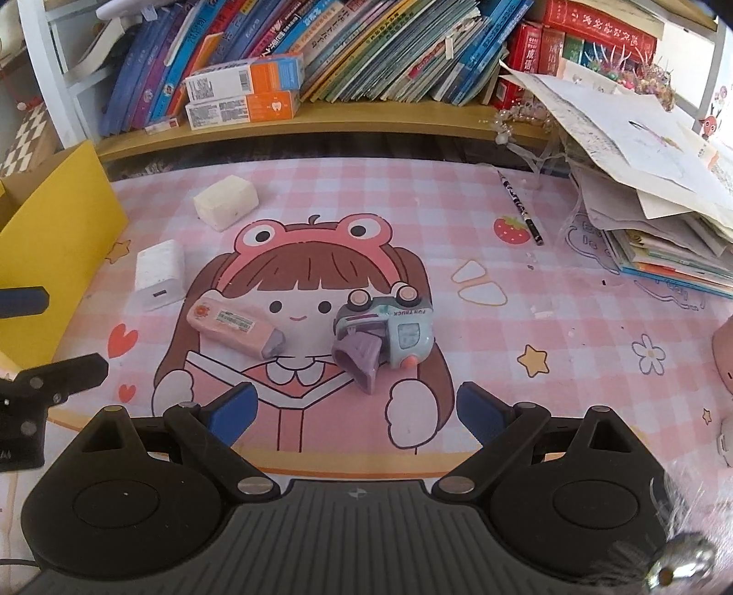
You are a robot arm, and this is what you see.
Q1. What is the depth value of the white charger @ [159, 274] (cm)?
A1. Roughly 24.1 centimeters.

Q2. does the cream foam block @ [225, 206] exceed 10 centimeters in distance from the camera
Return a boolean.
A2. true

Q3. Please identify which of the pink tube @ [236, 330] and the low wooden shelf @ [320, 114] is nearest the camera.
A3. It's the pink tube.

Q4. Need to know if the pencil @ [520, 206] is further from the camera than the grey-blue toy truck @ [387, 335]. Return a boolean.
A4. true

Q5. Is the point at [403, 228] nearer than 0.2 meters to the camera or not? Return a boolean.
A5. false

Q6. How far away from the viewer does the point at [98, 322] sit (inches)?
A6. Depth: 9.7 inches.

